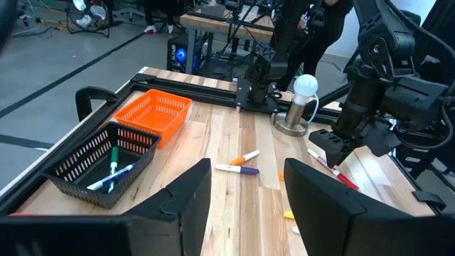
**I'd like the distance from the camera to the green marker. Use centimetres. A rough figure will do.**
43 centimetres

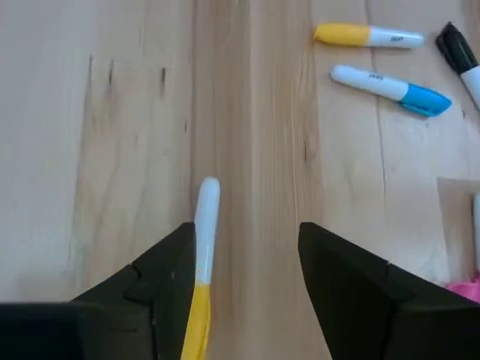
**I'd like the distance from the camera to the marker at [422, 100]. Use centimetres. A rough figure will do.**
21 centimetres

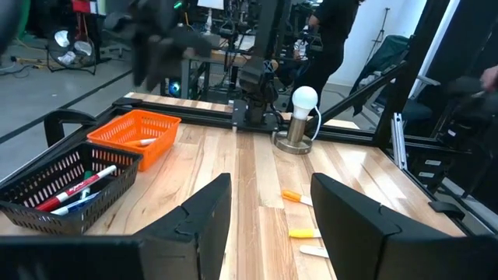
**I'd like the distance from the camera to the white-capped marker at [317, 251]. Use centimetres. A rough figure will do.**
35 centimetres

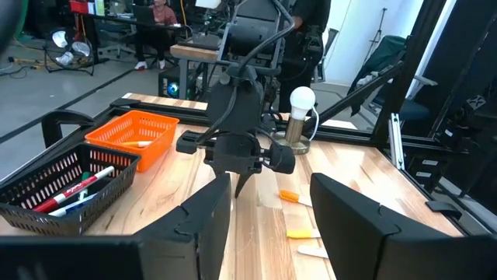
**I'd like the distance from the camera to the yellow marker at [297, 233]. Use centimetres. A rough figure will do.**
37 centimetres

